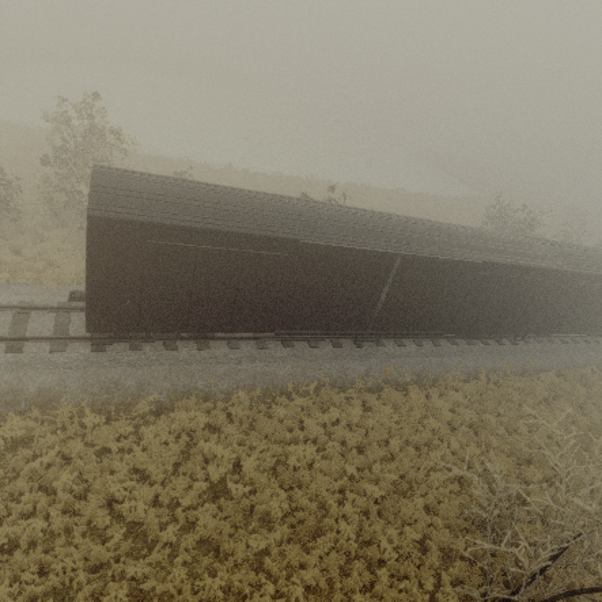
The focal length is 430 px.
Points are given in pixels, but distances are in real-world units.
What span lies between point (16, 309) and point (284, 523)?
10.6m

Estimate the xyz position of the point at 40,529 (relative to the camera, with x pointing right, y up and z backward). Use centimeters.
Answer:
(-537, -477, -973)

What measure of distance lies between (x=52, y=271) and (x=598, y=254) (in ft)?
82.5

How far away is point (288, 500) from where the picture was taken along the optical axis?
11.5 meters

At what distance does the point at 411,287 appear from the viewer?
52.2ft

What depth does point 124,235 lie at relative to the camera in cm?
1181

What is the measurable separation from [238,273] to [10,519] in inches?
307

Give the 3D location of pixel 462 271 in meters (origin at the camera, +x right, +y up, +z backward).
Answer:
(6.32, 1.16, -16.26)

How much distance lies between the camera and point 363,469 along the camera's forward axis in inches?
532

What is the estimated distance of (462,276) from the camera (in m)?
16.4

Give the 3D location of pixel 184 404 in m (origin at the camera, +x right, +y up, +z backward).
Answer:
(-3.41, -3.10, -13.49)

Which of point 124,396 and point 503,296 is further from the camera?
point 503,296

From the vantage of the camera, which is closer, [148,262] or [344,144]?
[148,262]

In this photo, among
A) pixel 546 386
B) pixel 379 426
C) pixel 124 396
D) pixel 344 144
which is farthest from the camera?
pixel 344 144

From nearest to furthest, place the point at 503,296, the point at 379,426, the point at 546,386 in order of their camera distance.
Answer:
1. the point at 379,426
2. the point at 503,296
3. the point at 546,386

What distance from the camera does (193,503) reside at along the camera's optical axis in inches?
446

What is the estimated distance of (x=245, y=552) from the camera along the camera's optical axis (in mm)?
10404

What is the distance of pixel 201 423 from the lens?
43.2 ft

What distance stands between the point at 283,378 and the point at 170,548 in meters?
6.30

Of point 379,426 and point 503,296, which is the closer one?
point 379,426

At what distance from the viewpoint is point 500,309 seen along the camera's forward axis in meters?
18.4
